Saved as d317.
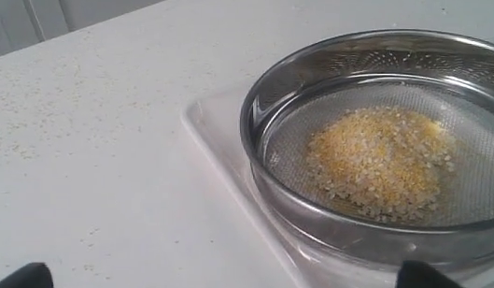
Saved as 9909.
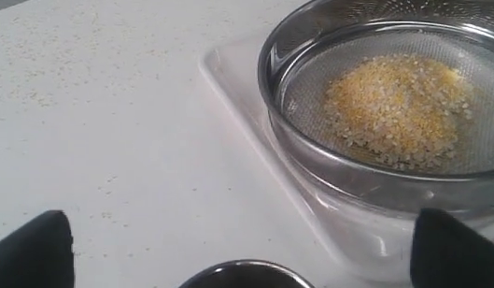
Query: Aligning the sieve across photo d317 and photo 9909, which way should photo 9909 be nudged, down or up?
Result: Down.
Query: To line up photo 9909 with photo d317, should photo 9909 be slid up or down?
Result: Down.
